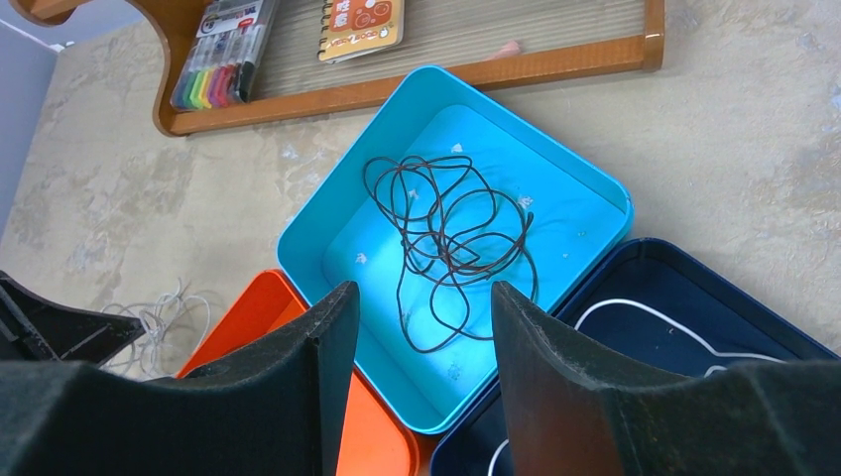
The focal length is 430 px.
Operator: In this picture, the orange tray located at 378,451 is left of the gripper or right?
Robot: left
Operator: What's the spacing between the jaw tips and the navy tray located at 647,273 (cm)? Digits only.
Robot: 17.7
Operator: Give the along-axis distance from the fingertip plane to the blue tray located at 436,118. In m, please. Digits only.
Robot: 0.220
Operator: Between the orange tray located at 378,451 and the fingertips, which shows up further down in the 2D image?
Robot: The orange tray located at 378,451
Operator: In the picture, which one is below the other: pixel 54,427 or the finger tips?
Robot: Pixel 54,427
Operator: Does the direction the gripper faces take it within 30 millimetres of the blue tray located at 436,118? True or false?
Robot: False
